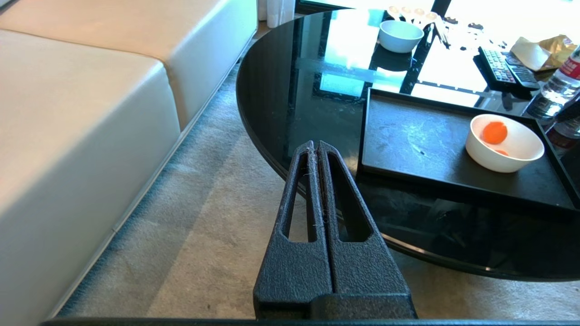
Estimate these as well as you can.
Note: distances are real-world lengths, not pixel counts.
Euclidean the spot at (x=542, y=306)–the spot at (x=124, y=304): 1.101 m
spatial distance the spot at (x=27, y=137) to the spot at (x=479, y=223): 0.774 m
foreground pick, the spot at (x=27, y=137) vs the spot at (x=208, y=283): The spot at (x=27, y=137)
